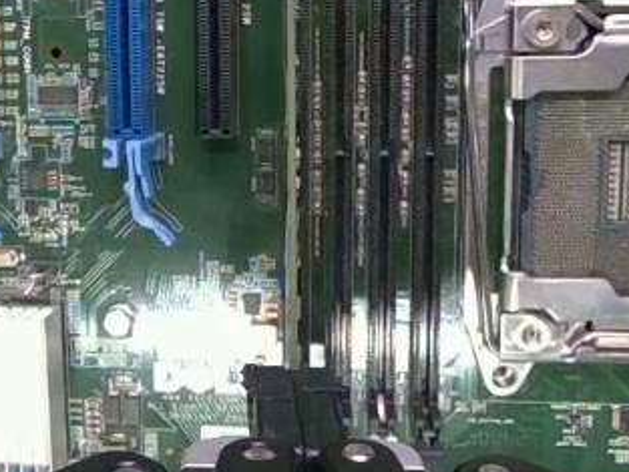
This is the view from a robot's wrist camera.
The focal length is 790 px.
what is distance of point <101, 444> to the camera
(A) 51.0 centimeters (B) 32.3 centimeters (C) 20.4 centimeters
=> (C) 20.4 centimeters
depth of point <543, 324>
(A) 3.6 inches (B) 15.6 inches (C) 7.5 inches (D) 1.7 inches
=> (C) 7.5 inches
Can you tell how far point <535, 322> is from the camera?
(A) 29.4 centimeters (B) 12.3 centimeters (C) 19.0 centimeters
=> (C) 19.0 centimeters
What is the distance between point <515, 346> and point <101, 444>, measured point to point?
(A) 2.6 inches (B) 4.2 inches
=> (B) 4.2 inches
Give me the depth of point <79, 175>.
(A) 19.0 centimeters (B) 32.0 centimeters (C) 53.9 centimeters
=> (A) 19.0 centimeters
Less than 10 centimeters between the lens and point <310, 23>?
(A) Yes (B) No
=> (B) No
